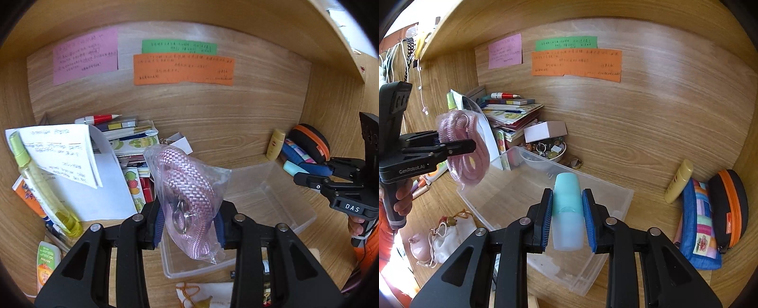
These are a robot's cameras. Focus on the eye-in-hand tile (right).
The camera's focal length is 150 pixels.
what depth is the spot at (x=582, y=34) at
A. 2.7 in B. 4.7 in C. 8.1 in
Answer:
C. 8.1 in
what depth is the small teal-capped bottle near (x=567, y=208) at
A. 8.1 in B. 2.8 in C. 5.7 in D. 4.0 in
Answer:
D. 4.0 in
what depth is the spot at (x=600, y=152) at
A. 13.3 in B. 6.2 in
Answer:
A. 13.3 in
